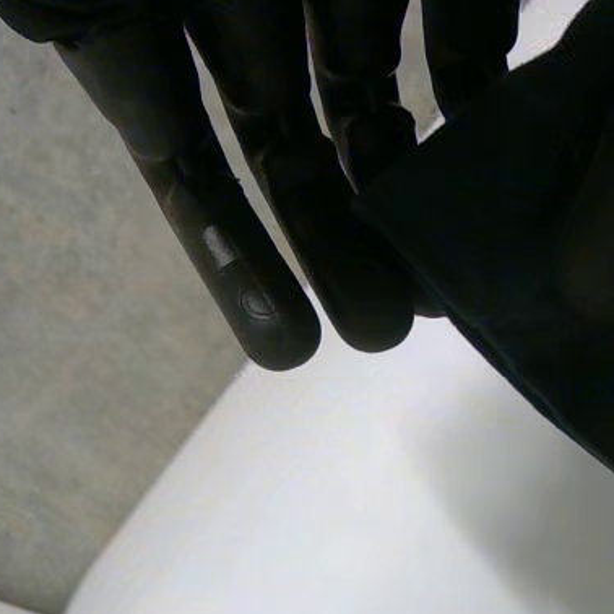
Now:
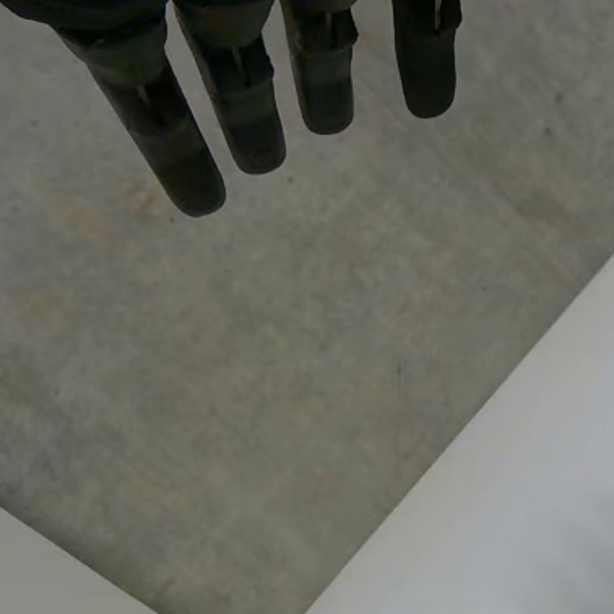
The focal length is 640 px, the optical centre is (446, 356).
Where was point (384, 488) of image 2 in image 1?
[195, 385]
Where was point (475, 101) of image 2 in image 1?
out of view
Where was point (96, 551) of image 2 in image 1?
out of view
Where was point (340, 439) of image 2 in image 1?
[129, 331]
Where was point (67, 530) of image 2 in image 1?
out of view
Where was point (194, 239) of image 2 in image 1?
out of view
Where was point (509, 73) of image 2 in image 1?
out of view
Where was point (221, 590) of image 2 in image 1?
out of view
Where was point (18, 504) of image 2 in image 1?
out of view
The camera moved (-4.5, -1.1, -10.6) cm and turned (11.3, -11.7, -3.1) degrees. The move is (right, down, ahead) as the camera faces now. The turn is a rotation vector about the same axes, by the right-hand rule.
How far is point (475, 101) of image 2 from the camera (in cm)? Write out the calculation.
In image 1: out of view, so can't triangulate
Estimated depth ≈ 69.3 cm
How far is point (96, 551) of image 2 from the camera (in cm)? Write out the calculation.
In image 1: out of view, so can't triangulate
Estimated depth ≈ 65.9 cm
